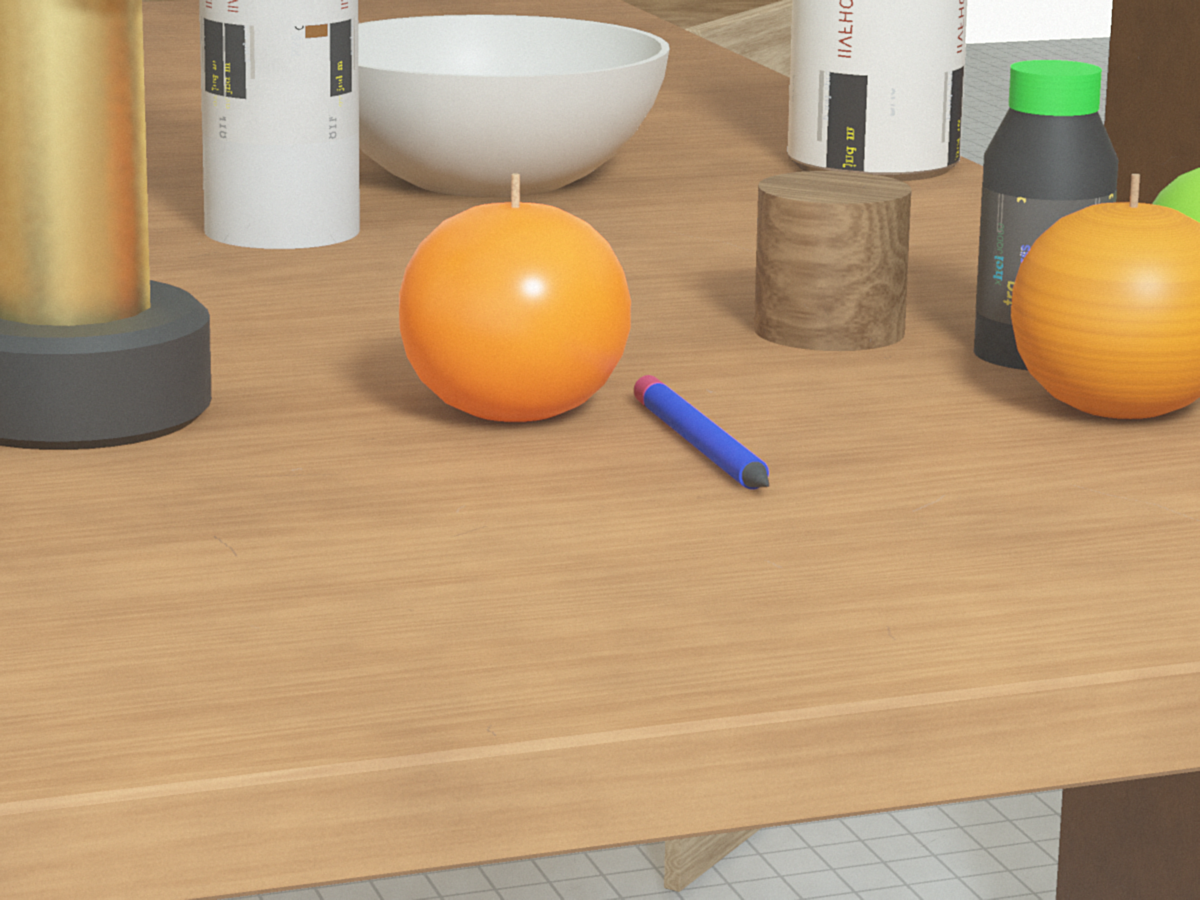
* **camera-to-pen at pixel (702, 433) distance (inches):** 37.4
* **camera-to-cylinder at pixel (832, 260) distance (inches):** 41.8
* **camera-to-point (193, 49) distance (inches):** 63.5
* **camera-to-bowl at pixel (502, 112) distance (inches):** 48.9
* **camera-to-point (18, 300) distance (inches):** 37.6
